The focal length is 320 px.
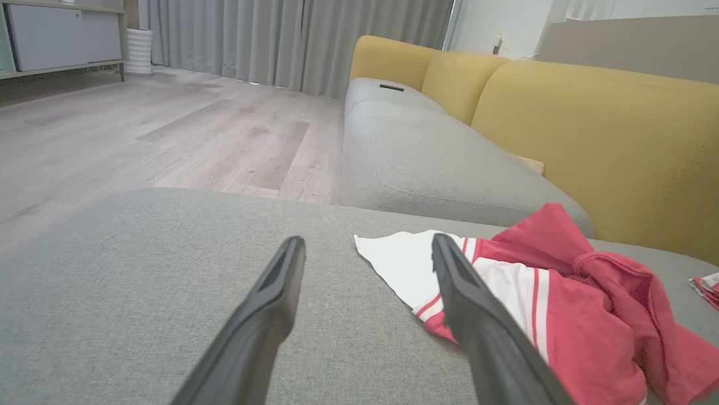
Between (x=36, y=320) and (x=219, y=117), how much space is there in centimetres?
208.3

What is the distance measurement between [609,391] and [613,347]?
31 millimetres

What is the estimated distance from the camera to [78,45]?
78.19 inches

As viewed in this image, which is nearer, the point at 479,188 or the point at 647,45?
the point at 479,188

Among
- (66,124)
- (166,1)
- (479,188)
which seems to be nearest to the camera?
(479,188)

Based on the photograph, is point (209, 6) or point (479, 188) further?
point (209, 6)

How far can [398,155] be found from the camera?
816mm

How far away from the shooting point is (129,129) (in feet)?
5.355

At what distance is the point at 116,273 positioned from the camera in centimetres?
27.5

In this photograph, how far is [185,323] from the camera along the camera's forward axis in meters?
0.237

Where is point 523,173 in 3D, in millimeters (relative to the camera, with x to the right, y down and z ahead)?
(458, -81, 890)

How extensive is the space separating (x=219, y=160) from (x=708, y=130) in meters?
1.596

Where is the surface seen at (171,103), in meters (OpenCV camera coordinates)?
(-1.277, -0.672, 2.218)

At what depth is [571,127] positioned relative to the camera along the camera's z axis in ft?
3.105

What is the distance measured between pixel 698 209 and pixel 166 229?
3.180 ft

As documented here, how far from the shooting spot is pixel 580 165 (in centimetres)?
88.2

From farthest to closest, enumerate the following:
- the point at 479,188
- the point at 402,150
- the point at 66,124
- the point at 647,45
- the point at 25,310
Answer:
1. the point at 66,124
2. the point at 647,45
3. the point at 402,150
4. the point at 479,188
5. the point at 25,310

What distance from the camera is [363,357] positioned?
0.766ft

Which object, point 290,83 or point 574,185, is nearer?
point 574,185

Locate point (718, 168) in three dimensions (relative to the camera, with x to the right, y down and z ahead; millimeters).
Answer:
(718, -69, 600)

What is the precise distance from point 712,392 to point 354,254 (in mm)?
333

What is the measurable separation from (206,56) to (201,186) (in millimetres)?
2885

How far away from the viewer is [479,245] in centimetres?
37.3
